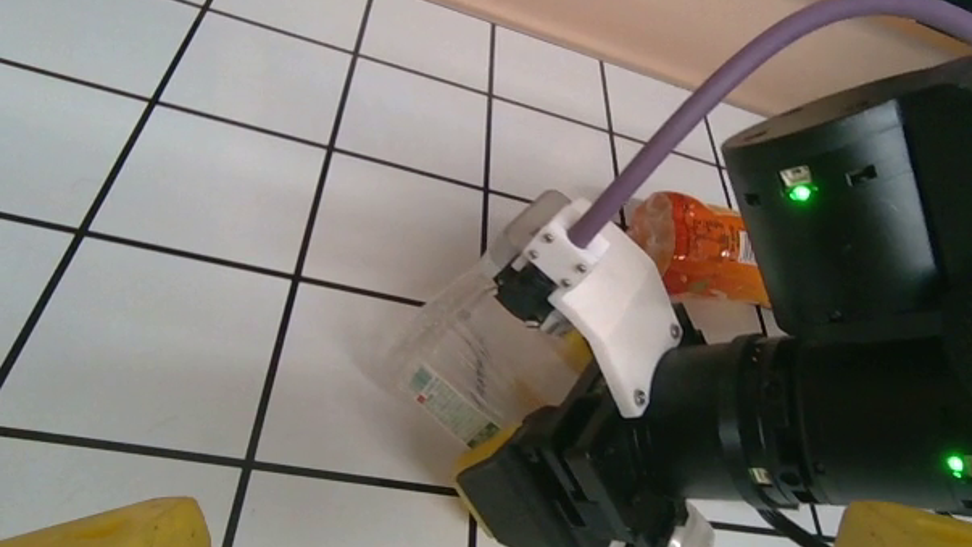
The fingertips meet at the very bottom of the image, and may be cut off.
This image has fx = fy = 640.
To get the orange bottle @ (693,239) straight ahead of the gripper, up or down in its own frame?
Move down.

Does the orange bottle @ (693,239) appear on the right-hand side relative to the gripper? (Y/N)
Y

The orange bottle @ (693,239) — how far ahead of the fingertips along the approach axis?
Around 11.0 in to go.

